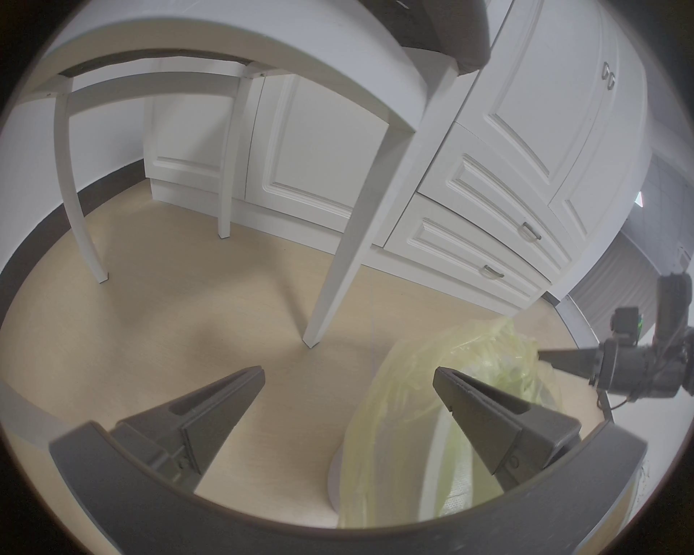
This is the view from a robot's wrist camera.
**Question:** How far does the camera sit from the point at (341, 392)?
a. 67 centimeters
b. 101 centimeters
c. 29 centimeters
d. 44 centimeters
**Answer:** c. 29 centimeters

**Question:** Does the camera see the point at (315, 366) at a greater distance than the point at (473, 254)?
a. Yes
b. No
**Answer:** b. No

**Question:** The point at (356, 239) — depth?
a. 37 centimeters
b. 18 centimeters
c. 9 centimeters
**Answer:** b. 18 centimeters

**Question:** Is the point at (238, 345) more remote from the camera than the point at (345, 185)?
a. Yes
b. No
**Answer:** b. No

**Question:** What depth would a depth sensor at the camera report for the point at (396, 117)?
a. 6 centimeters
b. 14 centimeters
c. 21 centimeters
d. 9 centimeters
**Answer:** d. 9 centimeters

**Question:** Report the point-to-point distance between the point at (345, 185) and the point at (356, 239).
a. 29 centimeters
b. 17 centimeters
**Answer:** a. 29 centimeters

